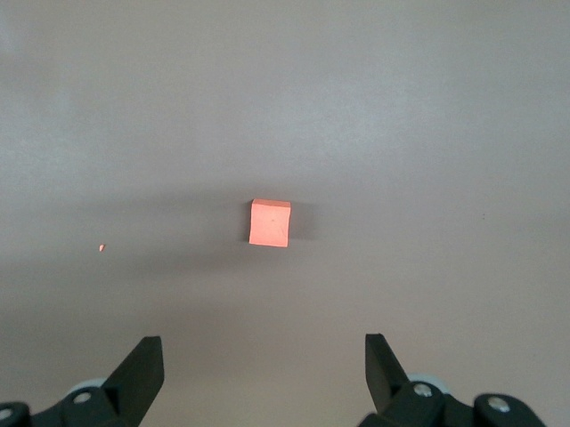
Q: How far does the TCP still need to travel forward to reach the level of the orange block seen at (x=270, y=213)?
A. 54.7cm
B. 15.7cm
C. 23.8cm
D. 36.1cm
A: D
